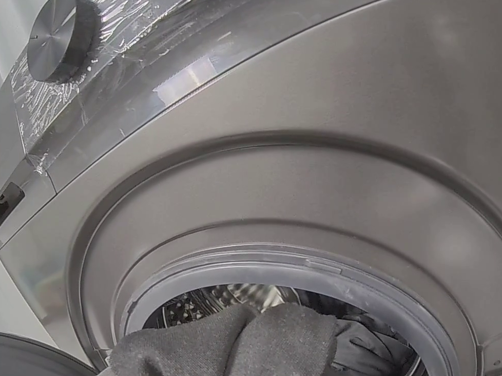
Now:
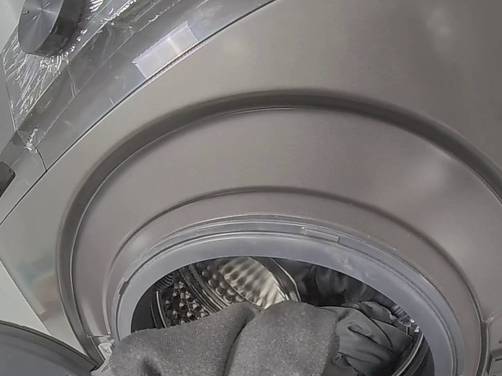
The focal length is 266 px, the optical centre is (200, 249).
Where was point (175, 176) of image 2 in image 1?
[184, 206]
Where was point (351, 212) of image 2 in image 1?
[353, 245]
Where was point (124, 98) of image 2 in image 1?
[135, 130]
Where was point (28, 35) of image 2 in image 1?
[37, 61]
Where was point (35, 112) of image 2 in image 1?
[45, 136]
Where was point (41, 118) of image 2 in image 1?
[51, 143]
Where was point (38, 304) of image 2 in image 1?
[45, 317]
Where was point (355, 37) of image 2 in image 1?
[364, 79]
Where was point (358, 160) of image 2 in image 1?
[361, 197]
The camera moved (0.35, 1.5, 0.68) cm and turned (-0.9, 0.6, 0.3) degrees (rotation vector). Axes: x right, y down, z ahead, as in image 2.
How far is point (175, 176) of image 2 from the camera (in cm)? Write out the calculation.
In image 1: (184, 206)
Lens distortion: small
With the camera's turn undone = (184, 206) rotated by (0.9, -0.6, -0.3) degrees = (181, 202)
Parallax in y = 202 - 176 = 26 px
Pixels from centre = 202 - 249 = -47 px
Depth = (focal length * move down - pixels from centre * move ahead) / parallax = (266 * 1.5 - (-47) * 0.68) / 26 = (399 - (-31.96)) / 26 = 430.96 / 26 = 16.6 cm
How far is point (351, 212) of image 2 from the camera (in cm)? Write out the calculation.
In image 1: (353, 245)
Lens distortion: too large to triangulate
Depth by eye ≈ 13.2 cm
